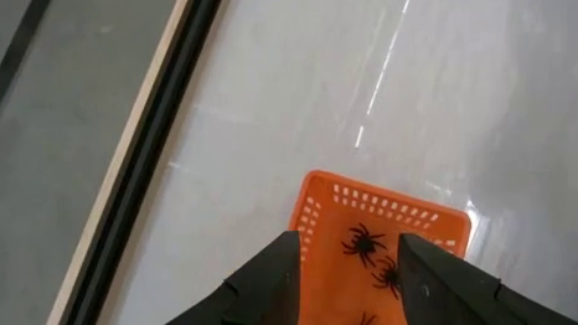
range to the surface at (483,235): 30 centimeters
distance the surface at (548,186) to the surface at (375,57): 17 centimeters
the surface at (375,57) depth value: 34 centimeters
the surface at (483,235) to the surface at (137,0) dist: 142 centimeters
